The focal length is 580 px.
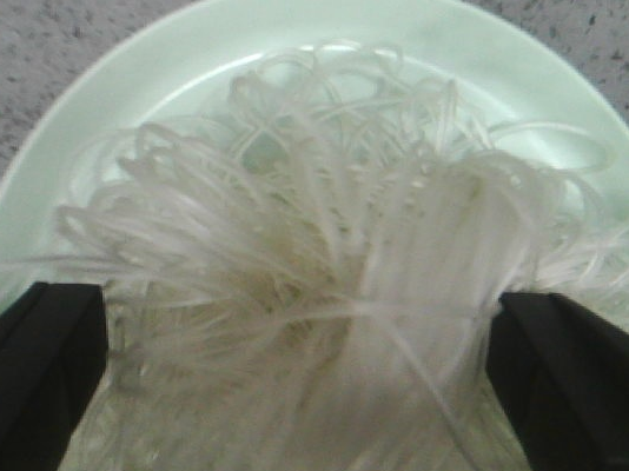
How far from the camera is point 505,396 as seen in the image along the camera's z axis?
0.329 ft

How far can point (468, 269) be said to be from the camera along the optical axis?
0.109 m

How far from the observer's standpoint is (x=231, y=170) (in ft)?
0.416

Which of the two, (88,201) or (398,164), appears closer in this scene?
(398,164)

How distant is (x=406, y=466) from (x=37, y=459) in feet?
0.196

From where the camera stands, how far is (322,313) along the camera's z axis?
0.106 metres

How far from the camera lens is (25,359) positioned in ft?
0.274

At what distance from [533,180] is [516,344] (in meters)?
0.046

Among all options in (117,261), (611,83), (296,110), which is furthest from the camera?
(611,83)

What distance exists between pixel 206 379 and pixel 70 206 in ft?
0.246

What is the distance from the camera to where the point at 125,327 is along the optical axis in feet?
0.394

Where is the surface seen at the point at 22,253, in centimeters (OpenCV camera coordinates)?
(-7.7, 0.5, 15.3)

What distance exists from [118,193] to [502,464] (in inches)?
3.78

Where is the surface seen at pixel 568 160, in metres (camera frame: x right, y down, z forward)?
(0.074, -0.022, 0.171)

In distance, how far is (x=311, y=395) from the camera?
10.6cm

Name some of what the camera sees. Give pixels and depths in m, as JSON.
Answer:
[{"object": "plate", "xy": [140, 73], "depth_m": 0.161}, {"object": "vermicelli", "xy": [315, 285], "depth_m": 0.112}]

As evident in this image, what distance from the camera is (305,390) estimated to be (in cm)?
10.6

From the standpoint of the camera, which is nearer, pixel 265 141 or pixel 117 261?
pixel 117 261
